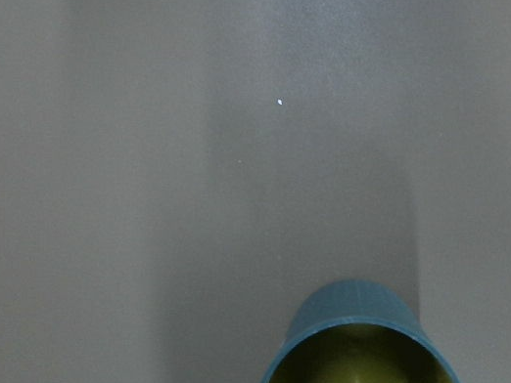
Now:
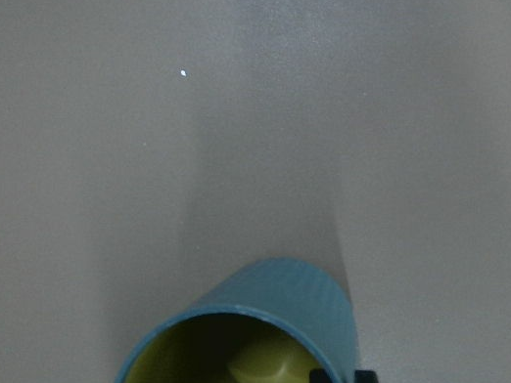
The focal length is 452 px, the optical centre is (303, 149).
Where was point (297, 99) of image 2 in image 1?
[379, 133]
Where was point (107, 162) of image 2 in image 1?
[205, 175]
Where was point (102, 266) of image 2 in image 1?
[192, 267]
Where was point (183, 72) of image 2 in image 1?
[280, 102]
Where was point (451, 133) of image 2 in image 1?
out of view
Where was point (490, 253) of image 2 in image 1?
out of view
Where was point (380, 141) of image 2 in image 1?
[452, 178]
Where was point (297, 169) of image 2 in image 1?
[375, 196]
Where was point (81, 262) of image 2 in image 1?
[174, 262]
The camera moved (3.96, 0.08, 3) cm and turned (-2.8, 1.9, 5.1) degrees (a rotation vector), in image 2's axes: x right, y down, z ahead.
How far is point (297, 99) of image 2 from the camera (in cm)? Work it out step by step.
Match in image 1: (379, 133)
Lens distortion: small
With the camera's turn undone = (379, 133) rotated by (2.8, -1.9, -5.1) degrees = (361, 105)
Shift in x = 361 - 297 = 64 px
Pixels from centre = 361 - 303 = 58 px
Depth = (focal length * move right - pixels from centre * move ahead) / shift = (452 * 3.96 - 58 * 3) / 64 = (1789.92 - 174) / 64 = 1615.92 / 64 = 25.2 cm
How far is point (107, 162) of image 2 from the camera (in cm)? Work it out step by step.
Match in image 1: (205, 175)
Lens distortion: small
With the camera's turn undone = (205, 175) rotated by (2.8, -1.9, -5.1) degrees = (191, 162)
Shift in x = 191 - 107 = 84 px
Pixels from centre = 191 - 303 = -112 px
Depth = (focal length * move right - pixels from centre * move ahead) / shift = (452 * 3.96 - (-112) * 3) / 84 = (1789.92 - (-336)) / 84 = 2125.92 / 84 = 25.3 cm
